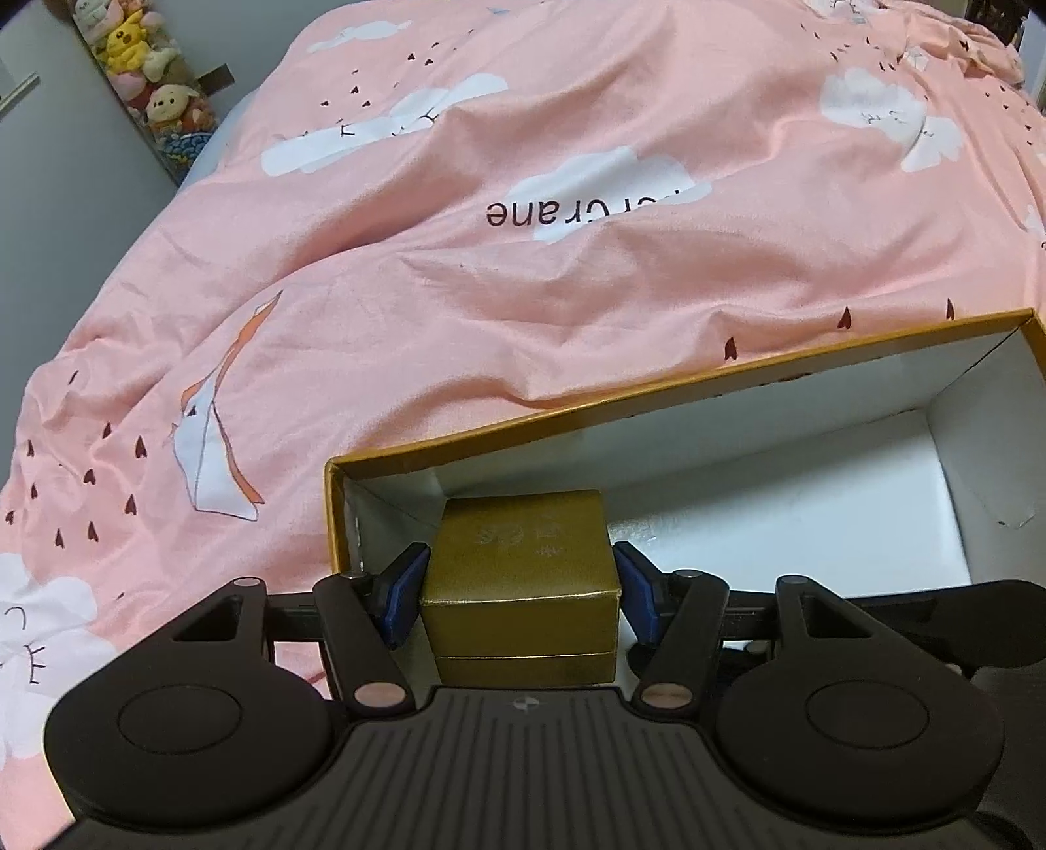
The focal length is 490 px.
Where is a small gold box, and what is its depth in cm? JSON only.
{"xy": [521, 592], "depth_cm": 12.0}
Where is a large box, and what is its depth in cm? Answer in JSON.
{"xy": [884, 464], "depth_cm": 22.0}
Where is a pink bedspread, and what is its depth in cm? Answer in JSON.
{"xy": [466, 214], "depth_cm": 29.9}
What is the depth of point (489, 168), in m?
0.30
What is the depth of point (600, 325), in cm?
26.0
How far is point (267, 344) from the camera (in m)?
0.23
